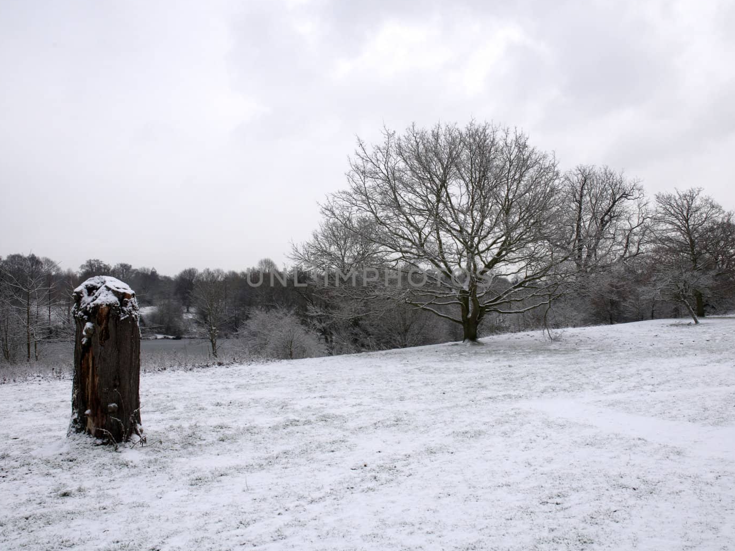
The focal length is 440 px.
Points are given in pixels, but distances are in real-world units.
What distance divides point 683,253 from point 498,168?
16323 millimetres

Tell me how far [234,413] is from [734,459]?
19.3 feet

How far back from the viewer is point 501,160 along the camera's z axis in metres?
15.1

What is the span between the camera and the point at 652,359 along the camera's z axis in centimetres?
1077

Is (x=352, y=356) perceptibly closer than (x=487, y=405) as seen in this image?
No

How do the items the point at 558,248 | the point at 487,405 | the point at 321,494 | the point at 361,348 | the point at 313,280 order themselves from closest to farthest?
the point at 321,494 → the point at 487,405 → the point at 558,248 → the point at 313,280 → the point at 361,348

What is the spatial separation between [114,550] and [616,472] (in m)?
4.00

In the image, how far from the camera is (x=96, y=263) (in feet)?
157

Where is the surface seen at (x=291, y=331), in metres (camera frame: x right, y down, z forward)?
(-4.21, 3.12, 24.36)

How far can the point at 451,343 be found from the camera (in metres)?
17.0

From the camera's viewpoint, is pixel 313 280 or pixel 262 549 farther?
pixel 313 280

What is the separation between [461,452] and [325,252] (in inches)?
450

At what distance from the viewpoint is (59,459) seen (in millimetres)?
4422

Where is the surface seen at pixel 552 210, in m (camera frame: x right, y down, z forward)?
(6.18, -2.18, 14.64)

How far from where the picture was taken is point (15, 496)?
3.61m

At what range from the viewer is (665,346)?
1318 cm

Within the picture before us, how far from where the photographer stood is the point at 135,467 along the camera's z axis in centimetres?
428

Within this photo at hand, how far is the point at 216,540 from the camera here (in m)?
2.93

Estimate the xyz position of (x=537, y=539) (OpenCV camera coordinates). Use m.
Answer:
(1.11, 1.72, 2.87)

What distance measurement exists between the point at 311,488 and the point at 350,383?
5279 mm

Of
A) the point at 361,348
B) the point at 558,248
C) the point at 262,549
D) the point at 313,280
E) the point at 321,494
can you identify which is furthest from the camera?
the point at 361,348

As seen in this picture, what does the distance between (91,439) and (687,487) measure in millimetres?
5790
